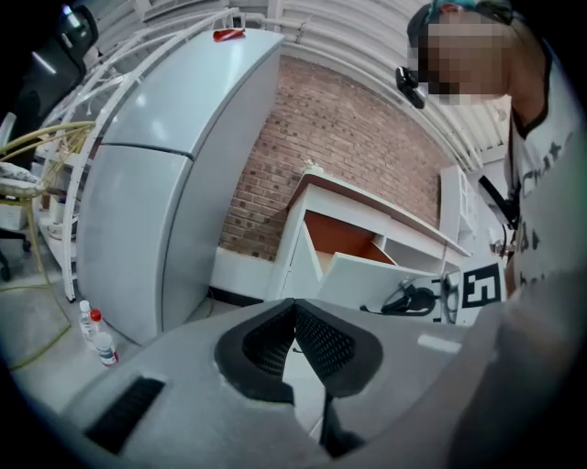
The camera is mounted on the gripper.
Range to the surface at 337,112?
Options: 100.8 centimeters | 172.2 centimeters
100.8 centimeters
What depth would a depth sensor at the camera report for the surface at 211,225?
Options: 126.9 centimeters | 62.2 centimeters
62.2 centimeters
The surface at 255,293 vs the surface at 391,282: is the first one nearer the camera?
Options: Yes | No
No
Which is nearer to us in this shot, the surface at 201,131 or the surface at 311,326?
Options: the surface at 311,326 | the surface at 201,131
the surface at 311,326
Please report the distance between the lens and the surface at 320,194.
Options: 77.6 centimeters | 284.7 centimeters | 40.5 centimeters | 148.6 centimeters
40.5 centimeters
